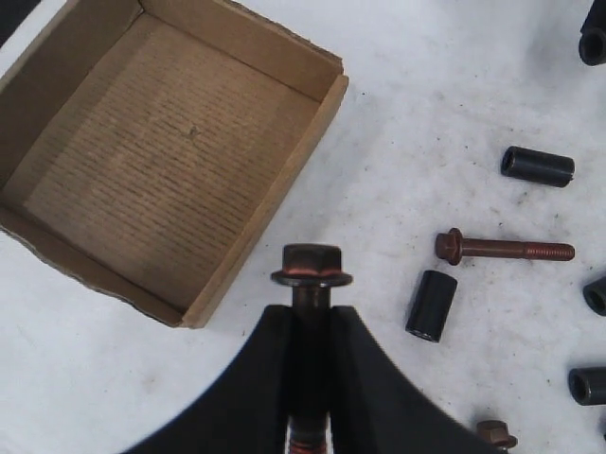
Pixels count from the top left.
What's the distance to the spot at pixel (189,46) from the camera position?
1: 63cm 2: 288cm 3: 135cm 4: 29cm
4: 29cm
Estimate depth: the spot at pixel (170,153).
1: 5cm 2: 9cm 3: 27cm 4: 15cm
3: 27cm
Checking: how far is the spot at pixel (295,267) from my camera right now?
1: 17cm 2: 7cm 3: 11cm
3: 11cm
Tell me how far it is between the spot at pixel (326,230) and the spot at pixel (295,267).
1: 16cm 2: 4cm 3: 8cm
1: 16cm
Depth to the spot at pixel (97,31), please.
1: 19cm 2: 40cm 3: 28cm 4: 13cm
3: 28cm
